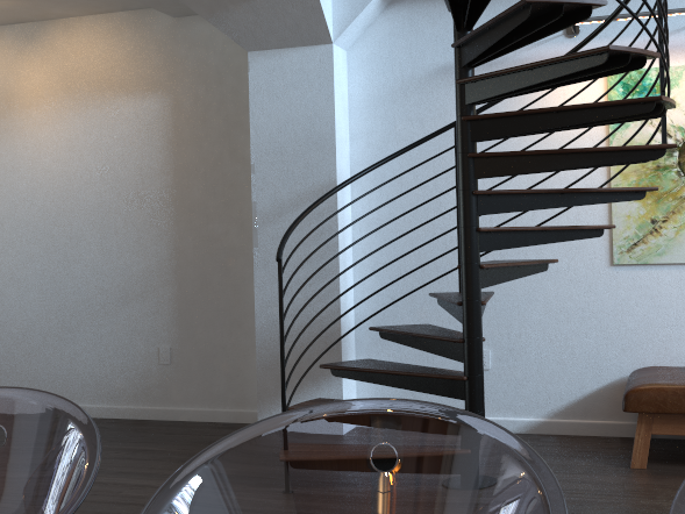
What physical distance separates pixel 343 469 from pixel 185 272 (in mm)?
6022

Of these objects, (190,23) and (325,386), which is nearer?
(325,386)

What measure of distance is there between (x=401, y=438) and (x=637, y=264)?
529 centimetres

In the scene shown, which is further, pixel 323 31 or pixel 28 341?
pixel 28 341

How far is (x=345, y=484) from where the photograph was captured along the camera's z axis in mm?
1441

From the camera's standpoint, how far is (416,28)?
6.82 meters

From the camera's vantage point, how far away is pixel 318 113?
672 cm

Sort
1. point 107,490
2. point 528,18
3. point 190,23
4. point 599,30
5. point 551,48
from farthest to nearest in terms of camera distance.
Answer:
point 190,23 > point 551,48 > point 599,30 > point 107,490 > point 528,18

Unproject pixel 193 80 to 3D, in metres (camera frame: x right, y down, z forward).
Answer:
(-1.07, -1.26, 7.31)

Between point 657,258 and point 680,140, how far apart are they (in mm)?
732

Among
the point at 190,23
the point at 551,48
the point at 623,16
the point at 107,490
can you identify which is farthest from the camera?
the point at 190,23

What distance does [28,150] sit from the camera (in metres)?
7.74

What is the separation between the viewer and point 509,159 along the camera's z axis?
5.18 meters

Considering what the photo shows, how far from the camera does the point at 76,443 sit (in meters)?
1.54

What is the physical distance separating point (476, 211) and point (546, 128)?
21.4 inches

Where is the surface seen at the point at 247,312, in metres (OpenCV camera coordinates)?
(-0.67, 0.39, 7.22)

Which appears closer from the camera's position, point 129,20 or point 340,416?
point 340,416

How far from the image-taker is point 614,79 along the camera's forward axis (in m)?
6.44

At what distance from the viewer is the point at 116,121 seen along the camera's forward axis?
24.6 feet

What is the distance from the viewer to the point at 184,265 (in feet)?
24.2

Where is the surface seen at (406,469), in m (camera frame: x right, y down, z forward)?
(0.09, 0.29, 1.42)

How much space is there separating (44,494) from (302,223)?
17.1 ft

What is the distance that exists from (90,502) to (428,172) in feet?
10.1
